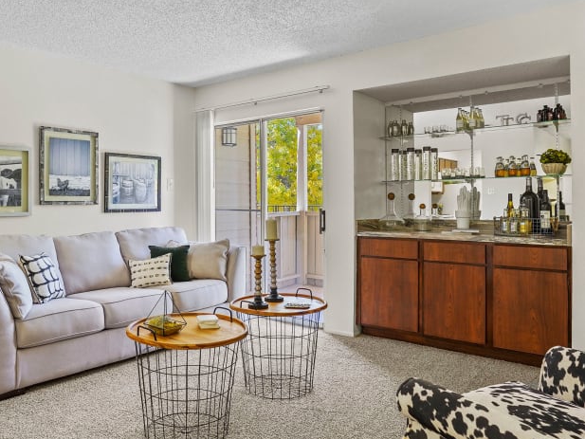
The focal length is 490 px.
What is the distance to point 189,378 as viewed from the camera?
10.8 feet

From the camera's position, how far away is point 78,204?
4.40 m

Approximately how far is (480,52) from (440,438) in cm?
320

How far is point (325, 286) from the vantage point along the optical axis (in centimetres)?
473

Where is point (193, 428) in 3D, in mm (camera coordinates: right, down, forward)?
(-521, 1089, 2549)

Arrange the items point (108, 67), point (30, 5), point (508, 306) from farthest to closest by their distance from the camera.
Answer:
point (108, 67) > point (508, 306) > point (30, 5)

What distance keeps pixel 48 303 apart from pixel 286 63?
9.93 feet

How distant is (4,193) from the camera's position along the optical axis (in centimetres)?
382

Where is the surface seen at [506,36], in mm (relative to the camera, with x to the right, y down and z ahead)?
(1564, -1359, 3825)

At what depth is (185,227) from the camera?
551 cm

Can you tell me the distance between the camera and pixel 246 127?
5.46 metres

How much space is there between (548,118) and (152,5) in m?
3.16

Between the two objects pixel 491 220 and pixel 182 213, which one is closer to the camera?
pixel 491 220

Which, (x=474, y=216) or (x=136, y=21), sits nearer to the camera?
(x=136, y=21)

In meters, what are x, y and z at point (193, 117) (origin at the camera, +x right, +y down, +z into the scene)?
(-1.16, -1.20, 5.61)

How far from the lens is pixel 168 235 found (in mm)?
4807

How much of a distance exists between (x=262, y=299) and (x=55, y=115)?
2.60 meters

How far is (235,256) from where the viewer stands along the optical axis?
456 cm

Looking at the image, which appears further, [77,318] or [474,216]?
[474,216]

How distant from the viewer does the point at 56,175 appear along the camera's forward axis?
4.20 meters

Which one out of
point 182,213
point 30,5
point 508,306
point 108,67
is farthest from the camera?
point 182,213

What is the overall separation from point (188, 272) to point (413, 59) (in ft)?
8.79

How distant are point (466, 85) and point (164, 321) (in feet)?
10.9
